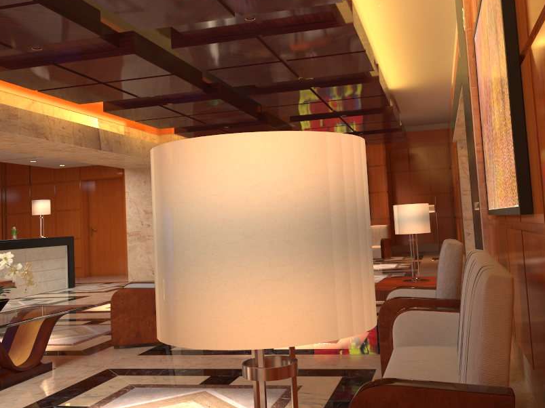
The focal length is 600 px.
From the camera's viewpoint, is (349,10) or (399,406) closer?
(399,406)

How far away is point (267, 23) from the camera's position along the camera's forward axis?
21.6 feet

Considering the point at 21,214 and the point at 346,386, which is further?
the point at 21,214

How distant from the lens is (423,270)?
1276 cm

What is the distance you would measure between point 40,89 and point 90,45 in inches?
79.0

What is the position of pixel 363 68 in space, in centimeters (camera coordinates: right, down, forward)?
(128, -192, 836)

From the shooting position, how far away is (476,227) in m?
6.43

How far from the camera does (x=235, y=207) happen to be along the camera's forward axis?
0.78 m

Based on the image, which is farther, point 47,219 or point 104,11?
point 47,219

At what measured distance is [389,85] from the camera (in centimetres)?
1358

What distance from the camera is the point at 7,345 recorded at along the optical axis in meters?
5.45

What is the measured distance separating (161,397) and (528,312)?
2499 millimetres

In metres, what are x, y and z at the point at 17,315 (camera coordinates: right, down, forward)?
(-2.20, 0.96, 5.34)

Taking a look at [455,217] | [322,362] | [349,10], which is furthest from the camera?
[455,217]

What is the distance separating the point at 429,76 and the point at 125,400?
1055 cm

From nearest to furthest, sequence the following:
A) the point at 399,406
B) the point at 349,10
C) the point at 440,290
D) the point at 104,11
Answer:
1. the point at 399,406
2. the point at 440,290
3. the point at 349,10
4. the point at 104,11

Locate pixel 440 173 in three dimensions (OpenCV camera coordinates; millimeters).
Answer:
(5505, -991, 19543)

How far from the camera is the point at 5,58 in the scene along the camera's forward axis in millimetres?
7454

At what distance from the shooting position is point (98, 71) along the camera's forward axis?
25.9ft

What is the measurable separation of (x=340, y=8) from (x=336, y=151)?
6097 millimetres

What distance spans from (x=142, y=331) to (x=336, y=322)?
18.4 ft

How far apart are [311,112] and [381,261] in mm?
6032

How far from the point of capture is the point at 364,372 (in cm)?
459
